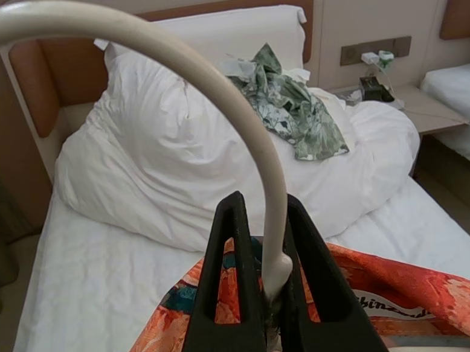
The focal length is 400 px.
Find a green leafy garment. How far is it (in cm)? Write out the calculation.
Pixel: (295, 108)
Edges: (244, 60), (332, 156)
Apparent size = √((332 − 244)² + (156 − 60)²) = 130 px
Actual size ≈ 34.5 cm
Distance = focal length × actual size ÷ apparent size = 400 × 34.5 ÷ 130 = 106.2 cm
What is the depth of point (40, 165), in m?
1.918
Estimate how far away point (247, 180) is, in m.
0.998
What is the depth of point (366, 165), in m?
1.098
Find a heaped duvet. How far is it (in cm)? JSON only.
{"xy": [174, 168], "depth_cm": 102.0}
